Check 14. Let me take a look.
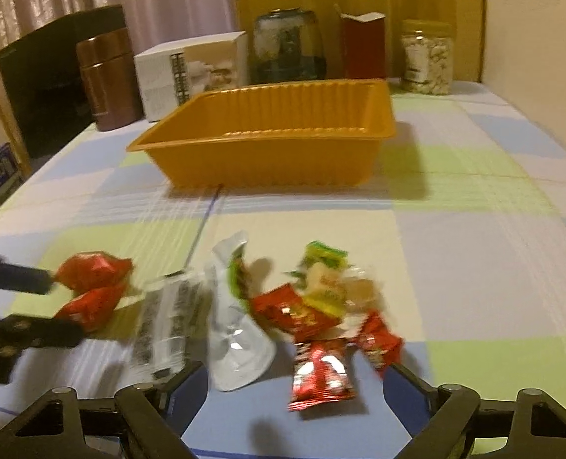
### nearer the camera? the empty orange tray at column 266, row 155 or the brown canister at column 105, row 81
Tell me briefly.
Looks like the empty orange tray.

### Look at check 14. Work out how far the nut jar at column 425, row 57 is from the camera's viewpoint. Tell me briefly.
Estimated at 57.4cm.

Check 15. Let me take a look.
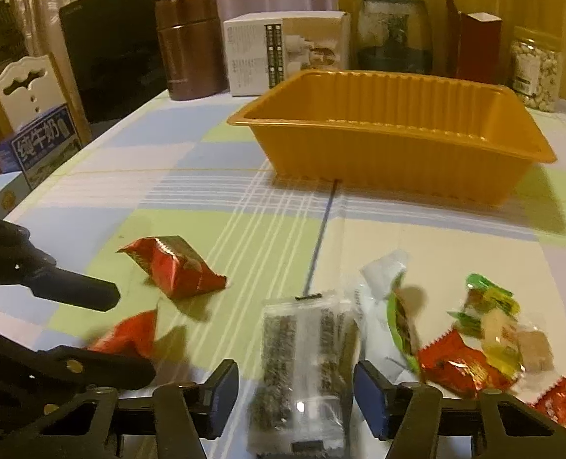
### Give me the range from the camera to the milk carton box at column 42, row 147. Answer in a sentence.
The milk carton box at column 42, row 147 sits about 77.1cm away.

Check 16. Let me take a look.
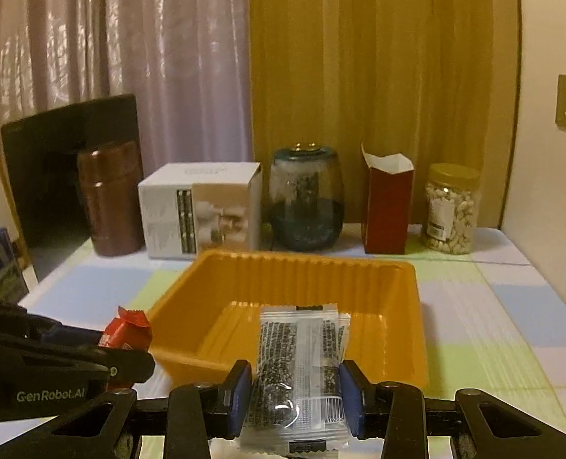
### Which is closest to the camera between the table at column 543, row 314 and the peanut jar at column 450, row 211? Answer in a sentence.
The closer one is the table.

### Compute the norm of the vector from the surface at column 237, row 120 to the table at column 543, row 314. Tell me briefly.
About 131.1cm apart.

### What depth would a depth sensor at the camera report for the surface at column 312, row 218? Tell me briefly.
58.5cm from the camera.

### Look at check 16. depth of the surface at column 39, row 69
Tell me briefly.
Roughly 141.4cm from the viewpoint.

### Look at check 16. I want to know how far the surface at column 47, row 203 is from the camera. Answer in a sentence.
It's roughly 85.3cm from the lens.

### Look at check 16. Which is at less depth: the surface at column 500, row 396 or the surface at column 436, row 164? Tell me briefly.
Should be the surface at column 500, row 396.

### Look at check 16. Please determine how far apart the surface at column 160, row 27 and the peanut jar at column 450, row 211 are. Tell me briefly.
About 140.3cm apart.

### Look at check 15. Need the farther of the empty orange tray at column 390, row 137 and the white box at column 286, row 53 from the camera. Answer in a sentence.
The white box is the farther one.

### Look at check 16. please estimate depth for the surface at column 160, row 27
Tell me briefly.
Roughly 135.8cm from the viewpoint.

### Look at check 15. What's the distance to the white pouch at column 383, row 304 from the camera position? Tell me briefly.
Depth: 17.9cm.

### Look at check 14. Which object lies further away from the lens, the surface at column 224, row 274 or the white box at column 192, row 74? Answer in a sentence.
The white box at column 192, row 74 sits farther back.

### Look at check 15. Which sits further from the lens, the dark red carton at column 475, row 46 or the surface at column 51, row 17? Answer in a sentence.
My answer is the surface at column 51, row 17.

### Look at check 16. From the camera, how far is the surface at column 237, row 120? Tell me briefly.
Approximately 146.7cm.

